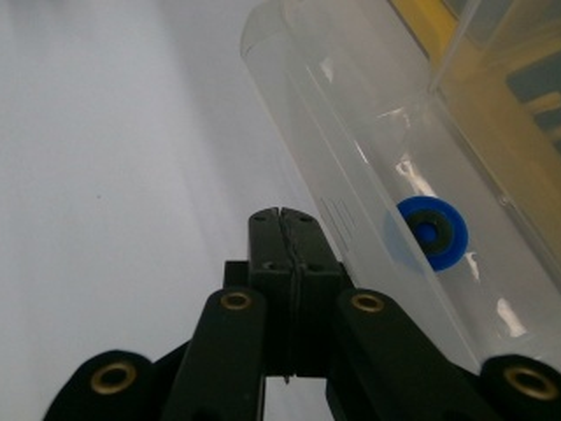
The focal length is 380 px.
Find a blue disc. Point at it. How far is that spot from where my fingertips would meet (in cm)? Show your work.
Where the fingertips would meet: at (271, 239), depth ≈ 11.2 cm
Blue disc: at (433, 220), depth ≈ 16.1 cm
Forward = object depth - fingertip depth = 16.1 - 11.2 = 4.9 cm
Right of the fingertips ≈ 7.3 cm
Down from the fingertips ≈ -0.5 cm
Distance = √(forward² + right² + down²) = √(4.9² + 7.3² + (-0.5)²) = 8.8 cm
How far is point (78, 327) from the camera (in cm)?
17.7
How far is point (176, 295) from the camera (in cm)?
17.6
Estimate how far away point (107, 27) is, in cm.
23.7
